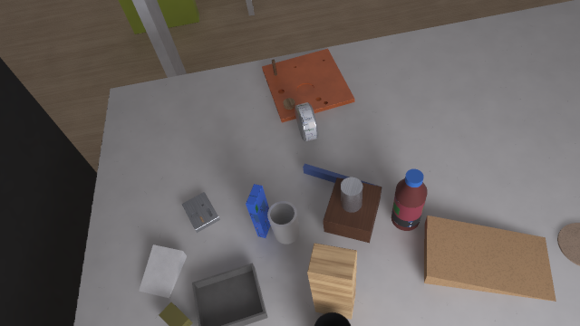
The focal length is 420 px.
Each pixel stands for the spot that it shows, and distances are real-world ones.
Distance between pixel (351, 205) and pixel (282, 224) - 15 cm
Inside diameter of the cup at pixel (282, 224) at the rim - 5 cm
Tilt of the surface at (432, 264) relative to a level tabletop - 9 deg
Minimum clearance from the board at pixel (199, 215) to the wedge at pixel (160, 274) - 5 cm
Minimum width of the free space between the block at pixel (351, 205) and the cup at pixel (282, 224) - 5 cm
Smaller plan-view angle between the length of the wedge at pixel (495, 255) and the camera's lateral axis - 11 deg
